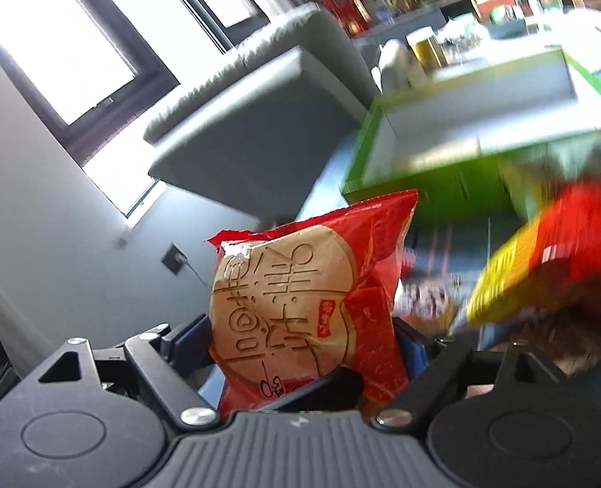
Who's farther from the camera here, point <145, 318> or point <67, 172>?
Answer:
point <145, 318>
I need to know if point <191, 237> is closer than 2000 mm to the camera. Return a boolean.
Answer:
true
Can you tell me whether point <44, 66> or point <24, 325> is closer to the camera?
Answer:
point <24, 325>
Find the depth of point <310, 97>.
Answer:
553 mm
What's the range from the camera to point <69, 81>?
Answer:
972 mm
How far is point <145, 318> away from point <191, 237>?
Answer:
365 mm
